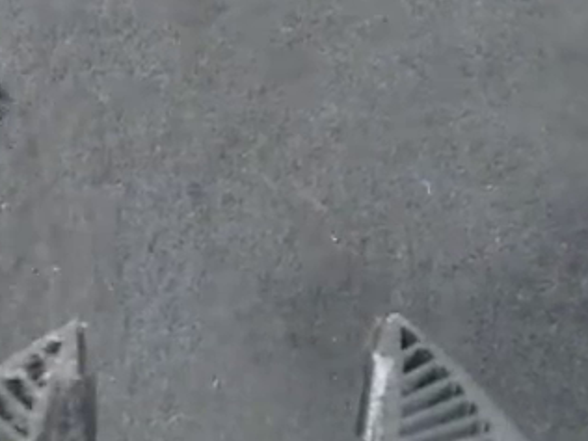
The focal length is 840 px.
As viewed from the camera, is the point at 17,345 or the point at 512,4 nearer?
the point at 17,345

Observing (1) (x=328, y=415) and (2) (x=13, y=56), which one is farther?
(2) (x=13, y=56)

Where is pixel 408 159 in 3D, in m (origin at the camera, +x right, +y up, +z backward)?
(0.024, 0.013, -0.186)

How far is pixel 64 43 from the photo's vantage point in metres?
0.193

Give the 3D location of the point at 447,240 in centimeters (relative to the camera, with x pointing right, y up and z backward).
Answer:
(3.1, -0.4, -18.1)

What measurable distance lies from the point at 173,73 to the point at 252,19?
0.85 inches

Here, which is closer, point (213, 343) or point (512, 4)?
point (213, 343)

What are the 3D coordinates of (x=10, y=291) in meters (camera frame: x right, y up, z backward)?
(-0.061, -0.015, -0.177)

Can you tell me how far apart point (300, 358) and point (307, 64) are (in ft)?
0.214

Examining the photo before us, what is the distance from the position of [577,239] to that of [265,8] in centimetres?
8.3

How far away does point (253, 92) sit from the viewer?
19.0cm

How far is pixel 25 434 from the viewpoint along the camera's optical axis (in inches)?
3.98

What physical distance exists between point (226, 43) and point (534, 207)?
7.5 centimetres

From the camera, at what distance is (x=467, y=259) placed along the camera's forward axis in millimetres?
180

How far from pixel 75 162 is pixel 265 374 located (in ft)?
0.207

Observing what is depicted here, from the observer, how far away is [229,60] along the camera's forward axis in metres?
0.192

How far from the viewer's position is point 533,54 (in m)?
0.192

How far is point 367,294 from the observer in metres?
0.178

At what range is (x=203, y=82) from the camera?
19.0 centimetres

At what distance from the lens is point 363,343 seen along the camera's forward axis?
17.6 centimetres

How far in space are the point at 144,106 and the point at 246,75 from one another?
2.4cm
